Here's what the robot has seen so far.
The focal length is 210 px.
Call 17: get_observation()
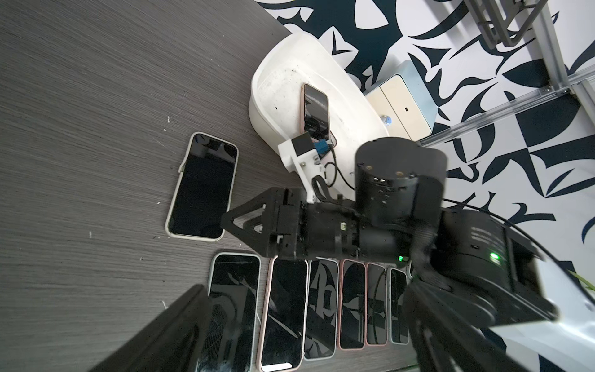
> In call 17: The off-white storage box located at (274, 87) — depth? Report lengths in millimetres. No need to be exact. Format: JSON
{"result_mm": 463}
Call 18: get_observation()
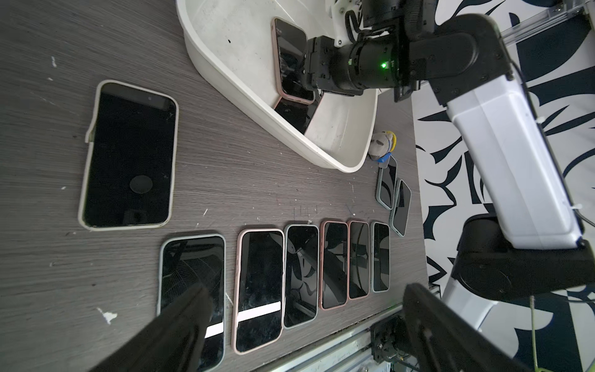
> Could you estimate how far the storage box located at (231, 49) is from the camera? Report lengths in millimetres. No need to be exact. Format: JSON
{"result_mm": 335}
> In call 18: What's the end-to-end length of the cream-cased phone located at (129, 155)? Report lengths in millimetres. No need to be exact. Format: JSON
{"result_mm": 157}
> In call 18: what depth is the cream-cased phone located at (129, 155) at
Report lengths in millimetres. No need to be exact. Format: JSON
{"result_mm": 235}
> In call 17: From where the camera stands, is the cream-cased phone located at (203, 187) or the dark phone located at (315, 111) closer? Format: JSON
{"result": "cream-cased phone"}
